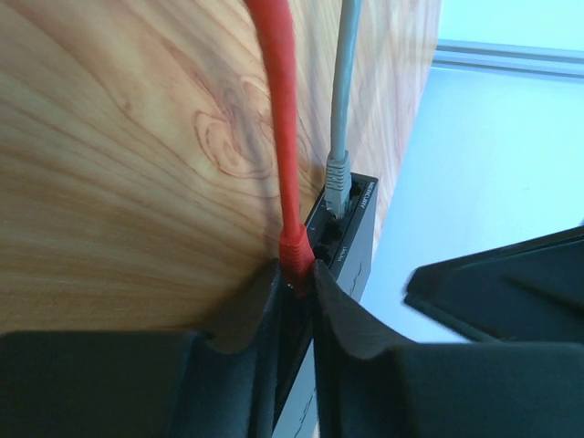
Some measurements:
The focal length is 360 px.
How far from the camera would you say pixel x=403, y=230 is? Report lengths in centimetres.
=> ~52.7 centimetres.
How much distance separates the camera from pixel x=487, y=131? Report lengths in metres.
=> ~0.520 metres.
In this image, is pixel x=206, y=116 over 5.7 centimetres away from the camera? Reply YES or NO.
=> YES.
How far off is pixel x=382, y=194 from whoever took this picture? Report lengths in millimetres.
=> ~402 millimetres.
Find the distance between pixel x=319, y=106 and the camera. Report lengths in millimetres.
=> ~153 millimetres.
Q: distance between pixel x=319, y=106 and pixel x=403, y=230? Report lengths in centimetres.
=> ~40.7 centimetres.
